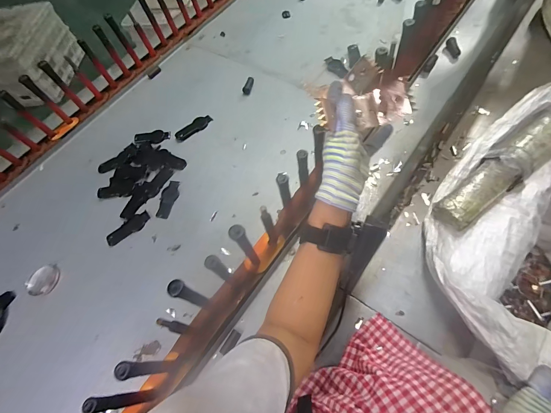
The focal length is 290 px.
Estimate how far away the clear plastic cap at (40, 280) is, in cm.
60.9
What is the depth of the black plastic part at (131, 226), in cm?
63.0
